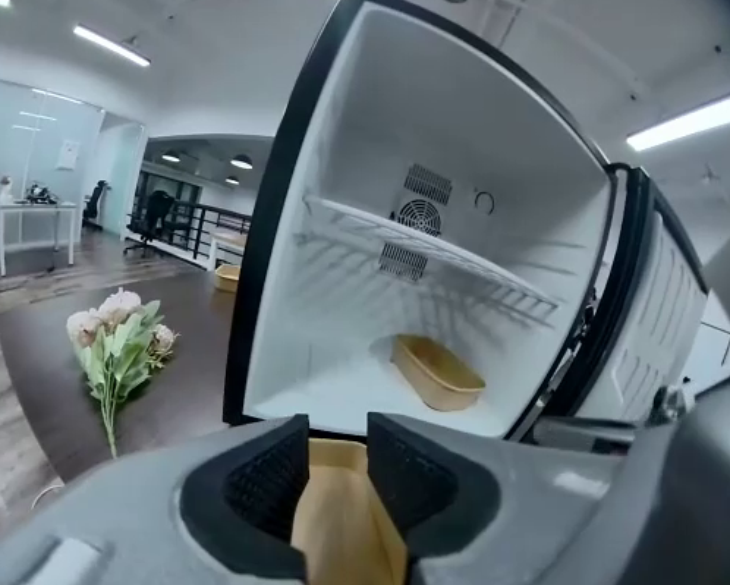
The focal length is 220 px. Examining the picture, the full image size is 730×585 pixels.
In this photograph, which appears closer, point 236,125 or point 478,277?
point 478,277

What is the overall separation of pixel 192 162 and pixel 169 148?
21.26 inches

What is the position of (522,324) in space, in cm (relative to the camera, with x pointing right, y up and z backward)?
(25.7, -4.9, -32.2)

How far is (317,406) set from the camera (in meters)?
0.232

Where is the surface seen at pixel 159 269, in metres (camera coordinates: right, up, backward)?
(-2.923, 0.384, -2.394)

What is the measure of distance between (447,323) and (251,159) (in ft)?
14.766

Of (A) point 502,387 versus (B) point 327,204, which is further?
(A) point 502,387

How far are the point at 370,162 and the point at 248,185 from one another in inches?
169.30

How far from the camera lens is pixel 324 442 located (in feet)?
0.652

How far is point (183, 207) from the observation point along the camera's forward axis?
2980mm

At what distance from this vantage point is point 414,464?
72mm

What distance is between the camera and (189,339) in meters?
0.322

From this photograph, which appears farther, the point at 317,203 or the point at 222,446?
the point at 317,203

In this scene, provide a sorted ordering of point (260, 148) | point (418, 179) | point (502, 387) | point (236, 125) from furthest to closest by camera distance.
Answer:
point (260, 148)
point (236, 125)
point (418, 179)
point (502, 387)

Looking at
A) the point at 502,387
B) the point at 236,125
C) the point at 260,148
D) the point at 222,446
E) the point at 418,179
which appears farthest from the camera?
the point at 260,148

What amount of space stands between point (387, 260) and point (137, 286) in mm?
623

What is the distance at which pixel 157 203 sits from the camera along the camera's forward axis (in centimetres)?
242.4

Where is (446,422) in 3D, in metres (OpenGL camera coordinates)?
(0.119, -0.182, -0.277)

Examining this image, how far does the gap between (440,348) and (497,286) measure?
0.163 meters

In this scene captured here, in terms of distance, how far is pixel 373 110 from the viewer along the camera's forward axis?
28.7cm

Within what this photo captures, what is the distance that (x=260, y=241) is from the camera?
0.153 metres

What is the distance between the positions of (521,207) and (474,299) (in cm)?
20.2

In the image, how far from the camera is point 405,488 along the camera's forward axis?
0.073 metres
